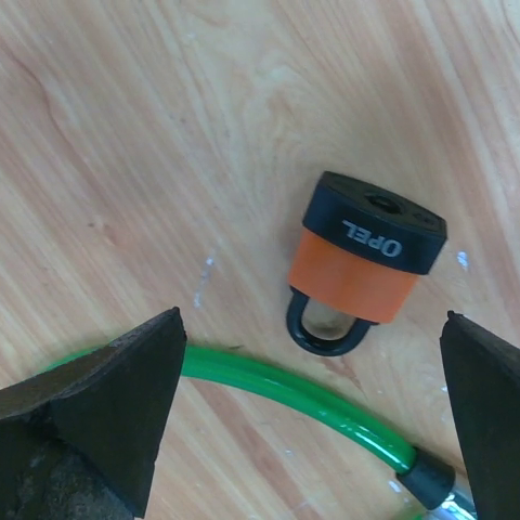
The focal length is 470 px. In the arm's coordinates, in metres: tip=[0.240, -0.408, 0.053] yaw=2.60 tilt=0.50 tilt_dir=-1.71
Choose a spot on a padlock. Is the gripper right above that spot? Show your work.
Padlock: pixel (374, 237)
Where the gripper would land: (322, 296)
Error right in the picture ≈ 0.016 m
Error up in the picture ≈ 0.025 m
Picture right, in the arm's axes = (cos(yaw), sin(yaw)) = (cos(2.60), sin(2.60)) = (-0.857, 0.516)
Picture up, in the arm's axes = (-sin(yaw), cos(yaw)) = (-0.516, -0.857)
Move = error right · picture right + error up · picture up = 0.016 · (-0.857, 0.516) + 0.025 · (-0.516, -0.857) = (-0.027, -0.013) m
Goal = tip + move = (0.240, -0.408) + (-0.027, -0.013) = (0.213, -0.421) m
Distance to move = √((-0.027)² + (-0.013)²) = 0.030 m
Lined up (within 0.02 m)? 0.030 ≥ 0.02, so no
